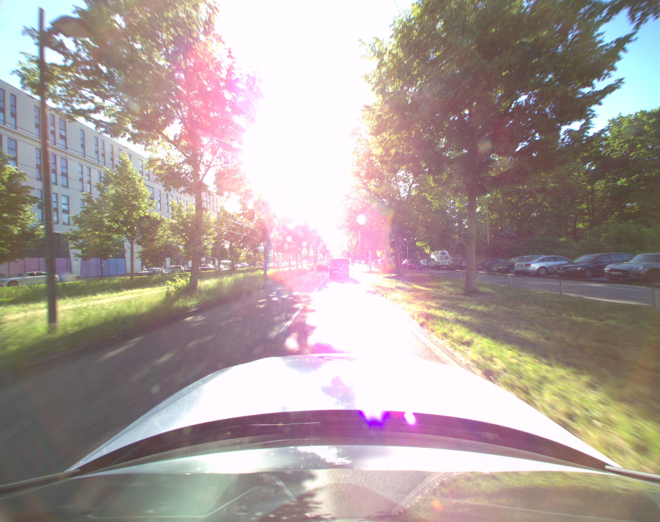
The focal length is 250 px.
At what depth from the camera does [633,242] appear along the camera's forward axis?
2021 cm

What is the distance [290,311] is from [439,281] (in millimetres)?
9614

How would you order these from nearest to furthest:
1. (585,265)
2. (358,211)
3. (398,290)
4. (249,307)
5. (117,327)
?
(117,327)
(249,307)
(398,290)
(585,265)
(358,211)

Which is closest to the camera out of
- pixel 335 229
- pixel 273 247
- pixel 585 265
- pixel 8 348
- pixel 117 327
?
pixel 8 348

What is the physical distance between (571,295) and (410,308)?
19.7 ft

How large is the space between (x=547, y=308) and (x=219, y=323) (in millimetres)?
8467

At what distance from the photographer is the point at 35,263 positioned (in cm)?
3419

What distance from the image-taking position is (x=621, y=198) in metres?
35.6

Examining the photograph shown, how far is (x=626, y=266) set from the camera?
12.4 metres

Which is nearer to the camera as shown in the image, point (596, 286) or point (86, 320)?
point (86, 320)

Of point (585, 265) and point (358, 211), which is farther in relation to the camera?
point (358, 211)

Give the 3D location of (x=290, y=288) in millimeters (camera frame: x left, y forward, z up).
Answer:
(2520, 14135, -1655)

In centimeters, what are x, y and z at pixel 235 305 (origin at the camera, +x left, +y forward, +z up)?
(356, 884, -163)

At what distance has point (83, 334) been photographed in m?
4.61

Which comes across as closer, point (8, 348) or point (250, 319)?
point (8, 348)

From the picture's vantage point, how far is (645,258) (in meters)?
13.5

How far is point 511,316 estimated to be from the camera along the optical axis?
5853 mm

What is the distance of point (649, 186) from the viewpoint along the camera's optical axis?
3203cm

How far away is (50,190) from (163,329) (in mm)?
3531

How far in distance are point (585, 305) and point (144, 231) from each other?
88.9ft

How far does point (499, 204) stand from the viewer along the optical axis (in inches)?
1537

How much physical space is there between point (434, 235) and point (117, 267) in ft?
194

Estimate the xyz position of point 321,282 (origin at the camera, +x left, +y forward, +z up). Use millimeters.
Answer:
(912, 17766, -1653)
